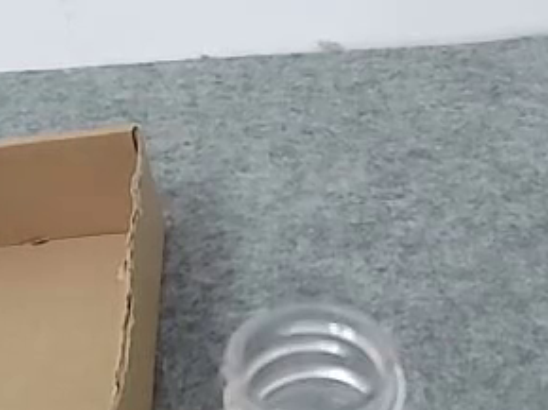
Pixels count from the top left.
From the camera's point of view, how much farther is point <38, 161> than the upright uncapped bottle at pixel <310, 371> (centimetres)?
25.4

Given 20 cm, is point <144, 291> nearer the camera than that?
nope

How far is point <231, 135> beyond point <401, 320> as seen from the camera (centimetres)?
11.3

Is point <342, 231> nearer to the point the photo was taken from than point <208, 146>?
yep

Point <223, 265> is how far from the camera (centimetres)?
36.6

